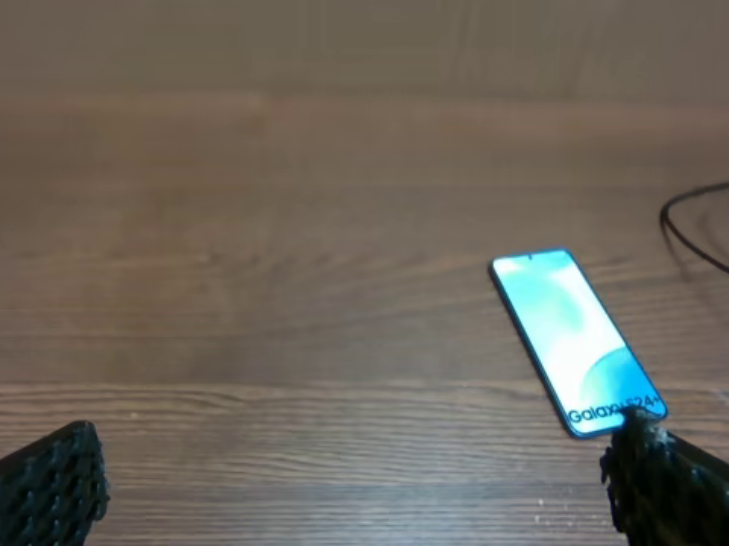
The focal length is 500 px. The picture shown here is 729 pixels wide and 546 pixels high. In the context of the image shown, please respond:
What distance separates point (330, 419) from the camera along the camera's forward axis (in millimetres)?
337

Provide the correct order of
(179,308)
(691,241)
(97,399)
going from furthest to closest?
(691,241) > (179,308) > (97,399)

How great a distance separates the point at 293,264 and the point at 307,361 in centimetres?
9.3

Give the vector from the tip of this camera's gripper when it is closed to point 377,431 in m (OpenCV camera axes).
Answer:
(0.014, 0.073, 0.239)

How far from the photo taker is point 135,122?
1.714 ft

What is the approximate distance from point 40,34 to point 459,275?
19.98 inches

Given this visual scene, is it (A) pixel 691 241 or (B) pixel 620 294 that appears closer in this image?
(B) pixel 620 294

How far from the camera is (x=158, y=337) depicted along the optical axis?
14.33 inches

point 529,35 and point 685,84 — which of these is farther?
point 685,84

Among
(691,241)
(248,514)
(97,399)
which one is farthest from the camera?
(691,241)

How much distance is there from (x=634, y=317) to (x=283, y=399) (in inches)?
11.34

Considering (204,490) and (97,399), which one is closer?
(204,490)

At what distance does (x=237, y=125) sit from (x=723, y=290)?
488 mm

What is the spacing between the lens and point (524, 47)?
22.11 inches

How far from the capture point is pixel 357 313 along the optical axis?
391 mm

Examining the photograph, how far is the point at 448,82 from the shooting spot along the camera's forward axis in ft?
1.935

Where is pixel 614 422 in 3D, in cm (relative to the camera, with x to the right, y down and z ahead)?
(17.0, 10.2, 34.2)

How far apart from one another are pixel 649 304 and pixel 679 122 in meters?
0.296

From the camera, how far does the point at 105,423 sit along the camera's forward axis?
322 mm

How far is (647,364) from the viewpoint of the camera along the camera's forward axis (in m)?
0.383

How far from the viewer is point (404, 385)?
0.356 meters

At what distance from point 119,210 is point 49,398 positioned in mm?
184

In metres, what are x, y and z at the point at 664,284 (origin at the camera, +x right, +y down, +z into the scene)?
(0.257, 0.010, 0.433)

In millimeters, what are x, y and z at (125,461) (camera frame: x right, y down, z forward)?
(-154, 121, 308)

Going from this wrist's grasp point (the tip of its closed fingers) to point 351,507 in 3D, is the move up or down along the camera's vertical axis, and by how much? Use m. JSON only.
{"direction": "down", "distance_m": 0.111}

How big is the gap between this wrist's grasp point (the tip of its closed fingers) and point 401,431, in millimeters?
253

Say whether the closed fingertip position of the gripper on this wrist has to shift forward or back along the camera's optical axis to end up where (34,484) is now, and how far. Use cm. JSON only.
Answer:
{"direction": "back", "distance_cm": 2.4}
